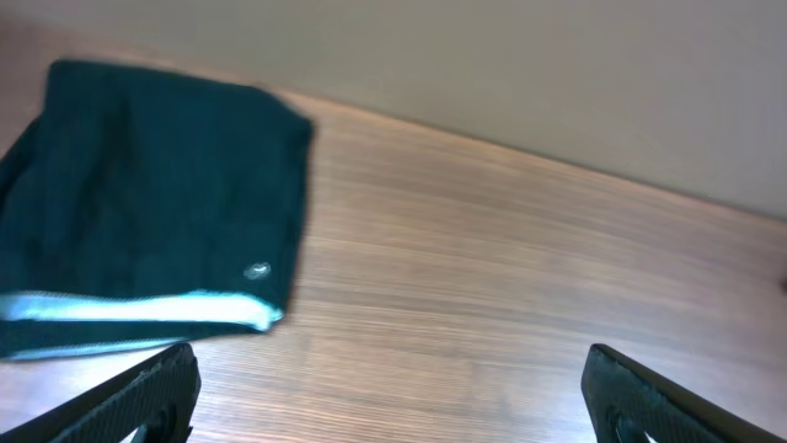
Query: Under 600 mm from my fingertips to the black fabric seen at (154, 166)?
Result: Yes.
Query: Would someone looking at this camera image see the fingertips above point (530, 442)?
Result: Yes.
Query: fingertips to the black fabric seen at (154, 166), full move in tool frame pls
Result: Left 220 mm; down 42 mm; forward 277 mm.
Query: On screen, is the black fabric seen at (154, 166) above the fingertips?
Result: Yes.
